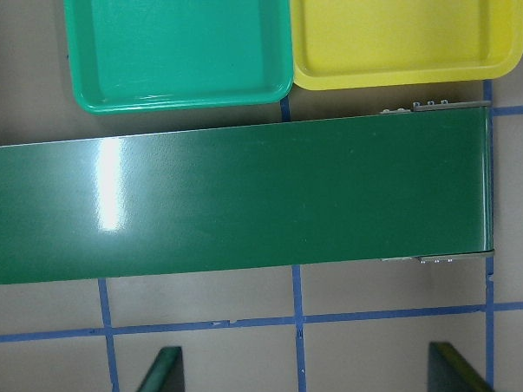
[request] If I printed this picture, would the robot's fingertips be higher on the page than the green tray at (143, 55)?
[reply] no
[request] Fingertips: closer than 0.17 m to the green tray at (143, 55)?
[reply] no
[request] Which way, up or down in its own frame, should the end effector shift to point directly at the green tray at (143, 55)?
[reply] up
